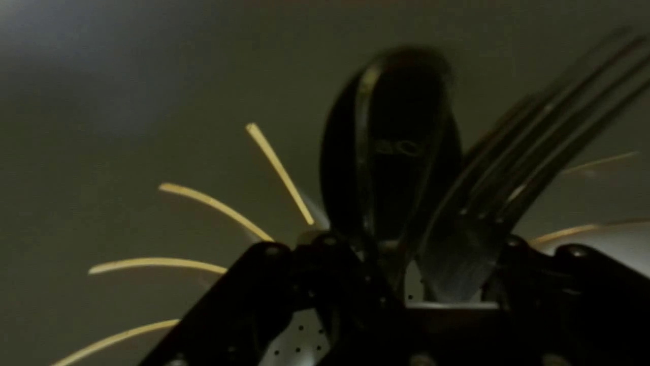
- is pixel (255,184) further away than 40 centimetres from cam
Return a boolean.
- False
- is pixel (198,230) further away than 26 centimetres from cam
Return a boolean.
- False
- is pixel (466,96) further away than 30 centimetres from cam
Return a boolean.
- False
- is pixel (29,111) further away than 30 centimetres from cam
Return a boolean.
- False
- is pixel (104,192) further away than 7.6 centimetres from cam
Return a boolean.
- True
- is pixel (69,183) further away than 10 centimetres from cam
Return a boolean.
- True
